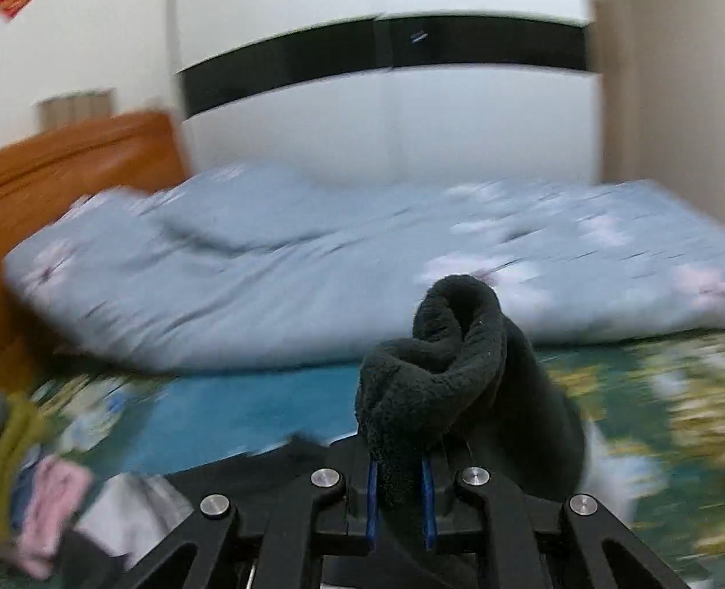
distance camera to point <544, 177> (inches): 59.9
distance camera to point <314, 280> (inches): 25.8
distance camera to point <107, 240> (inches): 25.9
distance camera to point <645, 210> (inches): 31.5
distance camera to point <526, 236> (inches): 27.1
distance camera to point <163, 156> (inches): 49.5
